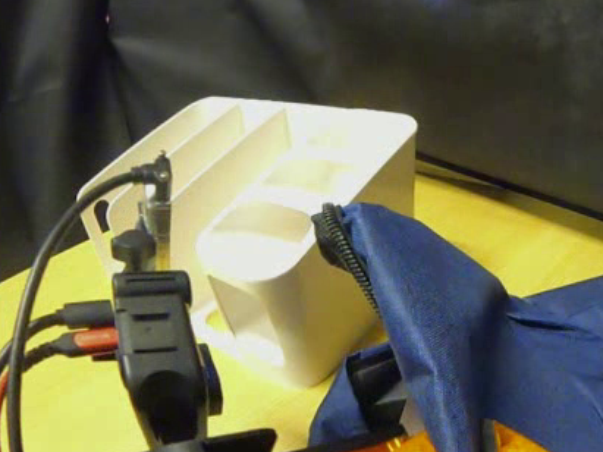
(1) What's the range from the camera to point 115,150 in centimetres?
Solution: 91.6
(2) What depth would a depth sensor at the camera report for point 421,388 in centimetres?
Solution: 12.3
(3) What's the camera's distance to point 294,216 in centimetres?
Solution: 37.1
